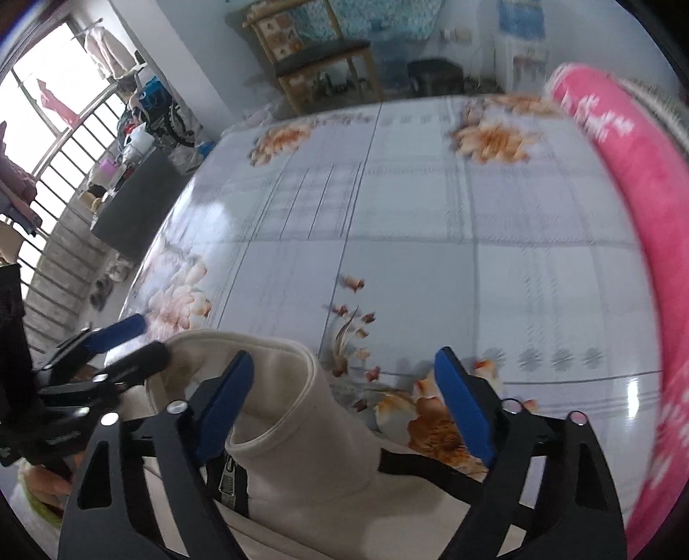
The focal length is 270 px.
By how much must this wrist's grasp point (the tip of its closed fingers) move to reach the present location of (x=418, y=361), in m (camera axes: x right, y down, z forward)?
(0.045, 0.009, 0.020)

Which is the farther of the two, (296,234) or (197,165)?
(197,165)

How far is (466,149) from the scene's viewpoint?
212 millimetres

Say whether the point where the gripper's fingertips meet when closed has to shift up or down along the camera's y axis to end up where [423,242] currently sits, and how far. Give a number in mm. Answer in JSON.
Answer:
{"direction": "up", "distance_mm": 67}

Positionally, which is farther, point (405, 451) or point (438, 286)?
point (438, 286)

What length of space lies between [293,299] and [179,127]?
1.923 meters

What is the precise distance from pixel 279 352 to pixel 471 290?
0.122m

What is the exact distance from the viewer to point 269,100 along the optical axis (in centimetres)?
128.5

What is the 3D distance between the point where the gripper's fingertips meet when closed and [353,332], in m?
0.043

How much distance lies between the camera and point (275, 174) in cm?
28.2

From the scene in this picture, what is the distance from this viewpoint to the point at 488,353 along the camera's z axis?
0.448 feet

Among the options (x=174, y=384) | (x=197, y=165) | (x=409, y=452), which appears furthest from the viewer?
(x=197, y=165)

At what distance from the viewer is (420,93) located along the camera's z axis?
3.240 feet

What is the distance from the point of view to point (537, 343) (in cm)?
12.6

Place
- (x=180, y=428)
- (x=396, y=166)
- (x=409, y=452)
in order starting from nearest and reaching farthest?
(x=180, y=428) → (x=409, y=452) → (x=396, y=166)

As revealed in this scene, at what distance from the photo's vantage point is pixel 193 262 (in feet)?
0.846

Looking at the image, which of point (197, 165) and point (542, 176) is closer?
point (542, 176)

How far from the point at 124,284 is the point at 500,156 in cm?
177.3

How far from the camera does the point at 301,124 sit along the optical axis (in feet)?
1.080

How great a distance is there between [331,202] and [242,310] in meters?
0.122

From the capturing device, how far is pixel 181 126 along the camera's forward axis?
134.4 cm

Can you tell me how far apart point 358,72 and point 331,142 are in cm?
126.8

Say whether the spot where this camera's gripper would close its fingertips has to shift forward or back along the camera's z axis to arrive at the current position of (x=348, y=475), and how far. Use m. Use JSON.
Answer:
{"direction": "back", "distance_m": 0.029}

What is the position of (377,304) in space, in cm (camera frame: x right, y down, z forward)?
(2.3, 1.2, 17.4)

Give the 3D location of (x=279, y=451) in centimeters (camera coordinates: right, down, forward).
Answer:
(-2.7, 7.2, 9.6)

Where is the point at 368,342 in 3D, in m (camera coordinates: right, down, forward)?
(0.017, 0.036, 0.164)

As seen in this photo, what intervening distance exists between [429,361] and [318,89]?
1.643 metres
